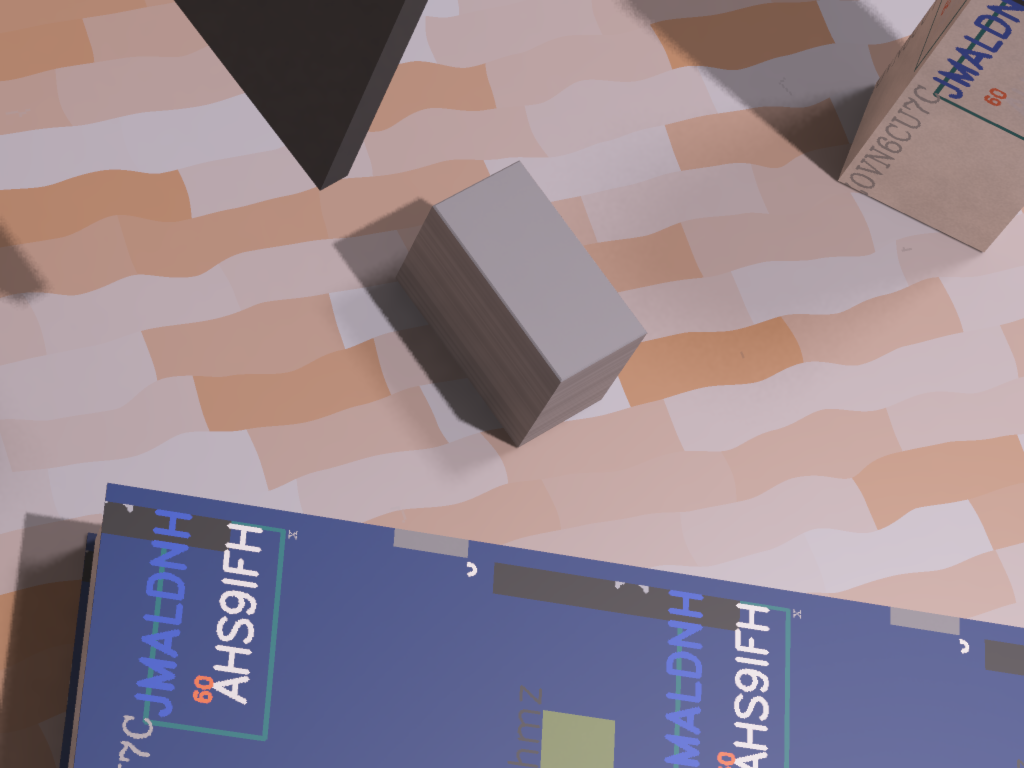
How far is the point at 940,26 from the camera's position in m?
0.836

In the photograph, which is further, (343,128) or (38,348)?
(38,348)

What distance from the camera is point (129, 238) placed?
82.1 centimetres

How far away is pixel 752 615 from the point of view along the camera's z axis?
78.6 centimetres

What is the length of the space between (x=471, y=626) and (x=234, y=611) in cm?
5.8

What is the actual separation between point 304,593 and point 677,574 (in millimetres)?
95

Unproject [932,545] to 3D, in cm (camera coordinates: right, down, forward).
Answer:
(11.2, 4.3, 84.6)

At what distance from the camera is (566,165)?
86.7cm

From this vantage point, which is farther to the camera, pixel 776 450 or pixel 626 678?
pixel 776 450

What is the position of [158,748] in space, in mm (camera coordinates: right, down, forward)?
(-81, 84, 729)

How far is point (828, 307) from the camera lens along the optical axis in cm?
87.0

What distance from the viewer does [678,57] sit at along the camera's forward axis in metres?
0.893

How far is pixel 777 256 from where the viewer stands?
87.3cm

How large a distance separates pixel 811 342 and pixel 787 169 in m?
0.054

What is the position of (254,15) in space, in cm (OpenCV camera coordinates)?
(-5.7, -8.1, 69.8)

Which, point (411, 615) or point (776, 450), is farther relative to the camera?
point (776, 450)

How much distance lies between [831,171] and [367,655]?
0.222 metres

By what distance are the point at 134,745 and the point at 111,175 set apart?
0.559 ft

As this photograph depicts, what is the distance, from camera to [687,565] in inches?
32.42

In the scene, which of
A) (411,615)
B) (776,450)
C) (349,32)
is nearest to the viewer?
(349,32)

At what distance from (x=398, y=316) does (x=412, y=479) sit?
0.153 feet

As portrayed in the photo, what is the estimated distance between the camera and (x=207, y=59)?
85.1cm

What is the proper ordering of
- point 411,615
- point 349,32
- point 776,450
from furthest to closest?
point 776,450, point 411,615, point 349,32
